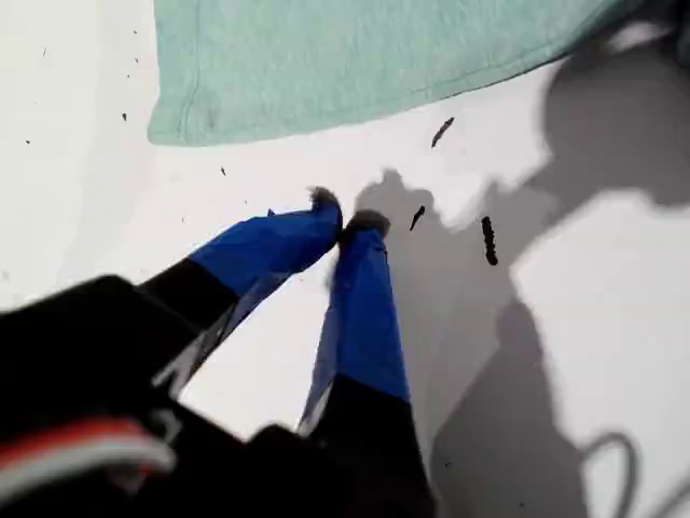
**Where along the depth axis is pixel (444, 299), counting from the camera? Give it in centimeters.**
19.4 centimeters

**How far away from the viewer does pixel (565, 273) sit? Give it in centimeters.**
17.4 centimeters

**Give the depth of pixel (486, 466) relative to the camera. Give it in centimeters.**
19.6 centimeters

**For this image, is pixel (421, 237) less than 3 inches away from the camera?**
No

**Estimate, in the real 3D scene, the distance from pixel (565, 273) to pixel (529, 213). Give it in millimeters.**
23 millimeters

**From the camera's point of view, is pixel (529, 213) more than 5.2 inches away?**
Yes

